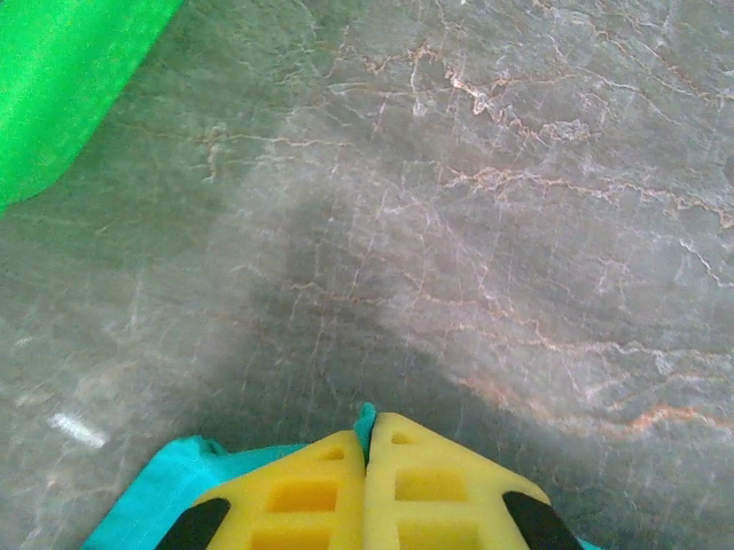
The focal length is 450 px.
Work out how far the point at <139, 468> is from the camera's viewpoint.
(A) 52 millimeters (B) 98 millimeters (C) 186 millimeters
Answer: C
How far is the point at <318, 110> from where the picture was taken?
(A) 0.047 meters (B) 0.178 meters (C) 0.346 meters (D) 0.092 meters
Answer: B
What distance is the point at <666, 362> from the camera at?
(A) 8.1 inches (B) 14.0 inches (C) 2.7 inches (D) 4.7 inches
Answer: A
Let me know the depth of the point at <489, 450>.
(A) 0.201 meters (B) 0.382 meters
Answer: A
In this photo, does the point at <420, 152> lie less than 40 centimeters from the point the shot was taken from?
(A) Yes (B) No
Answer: A
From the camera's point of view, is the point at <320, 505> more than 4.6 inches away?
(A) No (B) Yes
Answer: A
